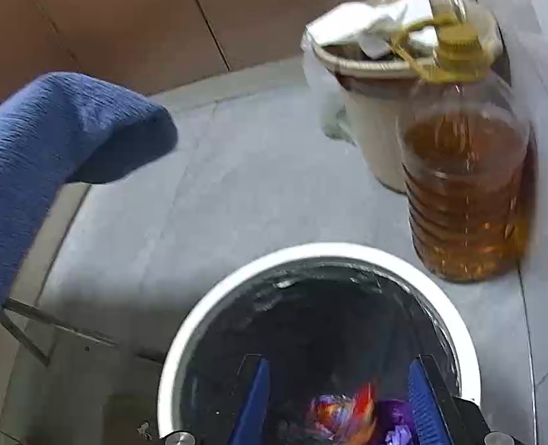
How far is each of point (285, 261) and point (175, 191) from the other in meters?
0.637

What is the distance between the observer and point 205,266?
735 millimetres

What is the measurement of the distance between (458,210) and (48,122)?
0.435 meters

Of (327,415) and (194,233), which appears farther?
(194,233)

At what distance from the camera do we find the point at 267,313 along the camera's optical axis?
1.186 ft

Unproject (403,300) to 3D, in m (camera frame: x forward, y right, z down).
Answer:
(0.297, 0.101, 0.060)

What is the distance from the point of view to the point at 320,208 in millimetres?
719

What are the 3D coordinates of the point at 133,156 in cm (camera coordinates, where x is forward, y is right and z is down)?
(38.5, -14.4, -6.8)

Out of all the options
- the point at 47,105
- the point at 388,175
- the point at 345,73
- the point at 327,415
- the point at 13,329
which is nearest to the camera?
the point at 47,105

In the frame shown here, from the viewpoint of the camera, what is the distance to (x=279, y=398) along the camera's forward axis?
1.335ft

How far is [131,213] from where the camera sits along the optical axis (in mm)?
933

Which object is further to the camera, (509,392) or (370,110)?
(370,110)

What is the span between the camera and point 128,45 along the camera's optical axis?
96.7 cm

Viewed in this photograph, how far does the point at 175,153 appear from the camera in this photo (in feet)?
3.343

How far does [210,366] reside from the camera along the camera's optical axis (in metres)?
0.338

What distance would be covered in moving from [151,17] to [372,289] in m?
0.909

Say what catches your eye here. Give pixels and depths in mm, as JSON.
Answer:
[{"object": "red wrapper", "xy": [353, 423], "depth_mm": 374}]

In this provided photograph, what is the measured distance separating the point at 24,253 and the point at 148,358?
0.435 metres
